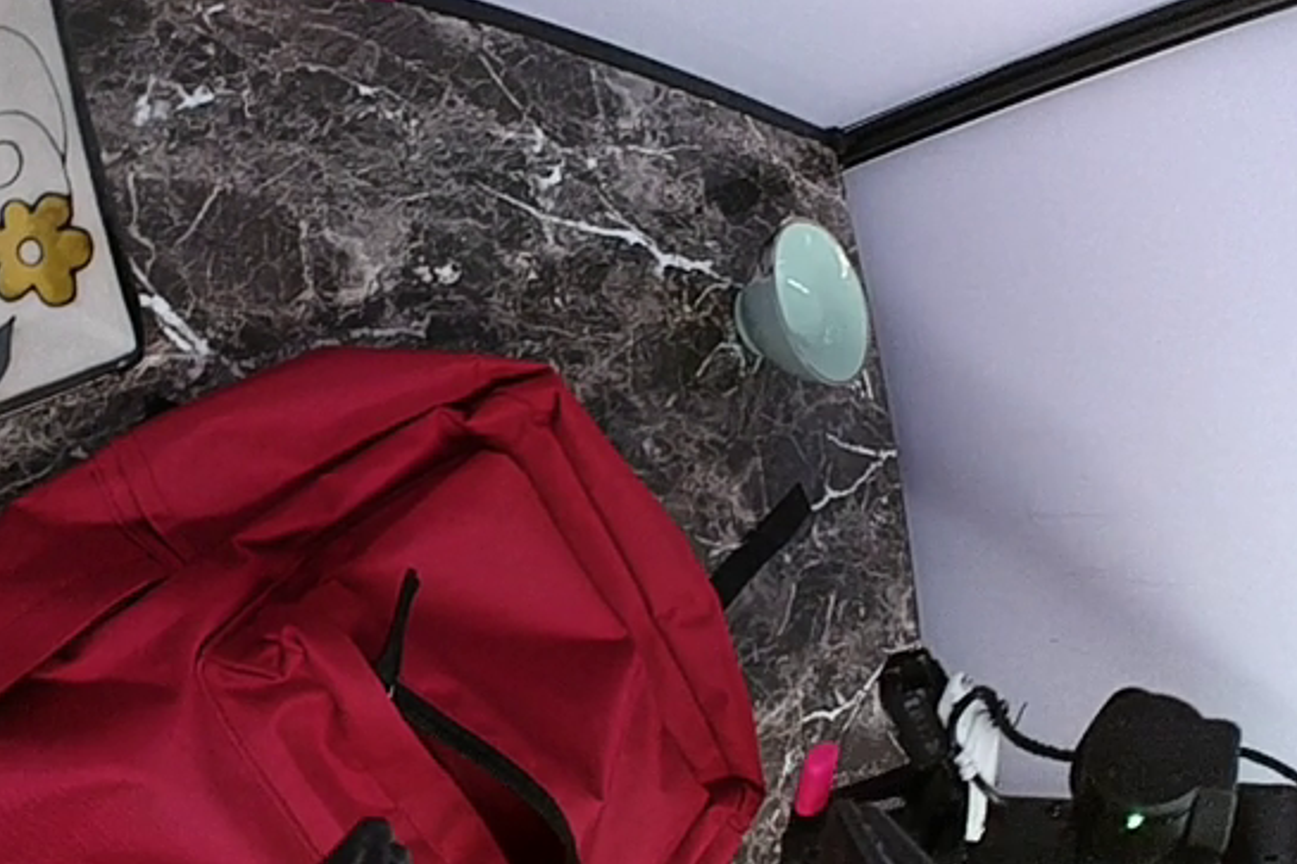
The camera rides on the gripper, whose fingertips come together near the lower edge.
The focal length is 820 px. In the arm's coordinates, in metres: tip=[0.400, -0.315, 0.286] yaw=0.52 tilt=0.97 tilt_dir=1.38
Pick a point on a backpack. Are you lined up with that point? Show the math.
Backpack: pixel (367, 584)
Where the gripper would land if lowered straight down: (622, 852)
Gap right in the image ~ 0.076 m, after correcting for the viewing angle (in raw pixels, the point is left of the landing spot)
Gap up in the image ~ 0.046 m
Image right, in the arm's axes = (cos(yaw), sin(yaw)) = (cos(0.52), sin(0.52)) = (0.868, 0.497)
Image up, in the arm's axes = (-sin(yaw), cos(yaw)) = (-0.497, 0.868)
Move = gap right * image right + gap up * image up = 0.076 * (0.868, 0.497) + 0.046 * (-0.497, 0.868) = (0.043, 0.078) m
New position = tip + move = (0.400, -0.315) + (0.043, 0.078) = (0.443, -0.237) m
Distance to move = sqrt(0.043**2 + 0.078**2) = 0.089 m
Lined up (within 0.02 m)? 0.089 >= 0.02, so no
